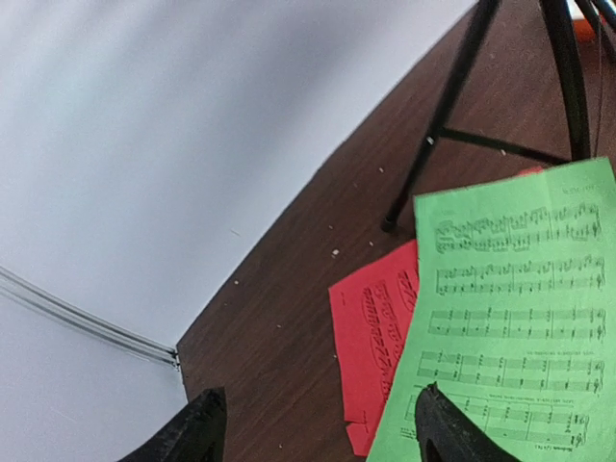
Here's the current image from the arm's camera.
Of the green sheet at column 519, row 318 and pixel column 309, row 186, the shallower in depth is the green sheet at column 519, row 318.
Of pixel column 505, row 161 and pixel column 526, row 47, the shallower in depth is pixel column 505, row 161.
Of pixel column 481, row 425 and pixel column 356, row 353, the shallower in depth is pixel column 481, row 425.
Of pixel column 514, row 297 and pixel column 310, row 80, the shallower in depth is pixel column 514, row 297.
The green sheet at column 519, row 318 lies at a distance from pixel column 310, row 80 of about 458 mm.
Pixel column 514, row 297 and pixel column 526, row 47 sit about 412 mm from each other.
